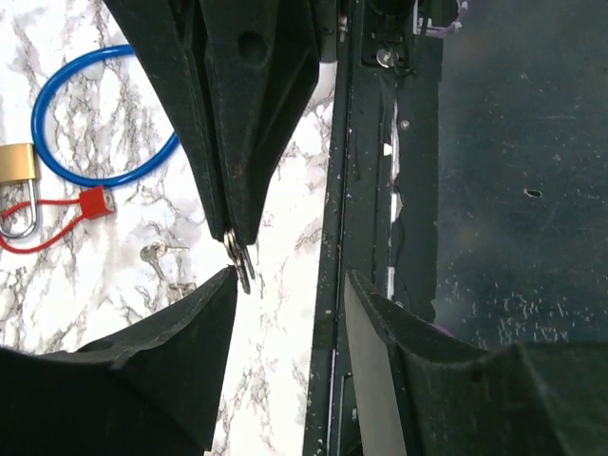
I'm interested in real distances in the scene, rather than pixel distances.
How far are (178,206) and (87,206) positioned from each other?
0.335 ft

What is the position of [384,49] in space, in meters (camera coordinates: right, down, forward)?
(0.107, -0.252, 0.509)

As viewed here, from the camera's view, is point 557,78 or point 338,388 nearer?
point 338,388

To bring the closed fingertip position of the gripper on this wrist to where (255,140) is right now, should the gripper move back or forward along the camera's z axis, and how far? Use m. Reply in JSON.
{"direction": "back", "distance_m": 0.027}

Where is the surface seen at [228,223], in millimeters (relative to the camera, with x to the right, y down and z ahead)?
(-30, -3, 142)

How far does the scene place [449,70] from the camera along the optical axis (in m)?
0.520

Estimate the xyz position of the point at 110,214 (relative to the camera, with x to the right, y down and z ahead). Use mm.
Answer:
(-241, -23, 455)

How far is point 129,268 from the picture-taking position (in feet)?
1.469

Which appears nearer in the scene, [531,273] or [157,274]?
[157,274]

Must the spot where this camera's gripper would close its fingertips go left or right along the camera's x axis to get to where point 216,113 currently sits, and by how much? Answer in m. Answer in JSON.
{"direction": "left", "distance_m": 0.021}

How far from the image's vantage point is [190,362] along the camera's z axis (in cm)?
8.7

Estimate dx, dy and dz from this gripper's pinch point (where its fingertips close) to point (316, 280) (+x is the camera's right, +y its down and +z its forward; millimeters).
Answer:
(19, 41, 316)

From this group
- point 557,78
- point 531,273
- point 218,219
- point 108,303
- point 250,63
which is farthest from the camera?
point 557,78

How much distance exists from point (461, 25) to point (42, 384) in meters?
0.634

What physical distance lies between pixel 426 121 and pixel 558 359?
1.708 feet

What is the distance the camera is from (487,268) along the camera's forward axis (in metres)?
0.484

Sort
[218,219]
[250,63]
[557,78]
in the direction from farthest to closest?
[557,78], [218,219], [250,63]

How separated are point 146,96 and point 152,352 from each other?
1.600 feet

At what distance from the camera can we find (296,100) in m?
0.152

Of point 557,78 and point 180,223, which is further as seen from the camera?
point 557,78

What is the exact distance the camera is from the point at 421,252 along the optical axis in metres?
0.479

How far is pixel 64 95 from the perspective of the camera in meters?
0.471

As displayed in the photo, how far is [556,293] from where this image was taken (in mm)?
487

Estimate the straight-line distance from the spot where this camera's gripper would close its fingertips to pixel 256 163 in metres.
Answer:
0.047

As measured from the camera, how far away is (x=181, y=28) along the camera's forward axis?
96mm

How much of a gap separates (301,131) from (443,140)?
0.193m

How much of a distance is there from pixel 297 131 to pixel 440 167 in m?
0.197
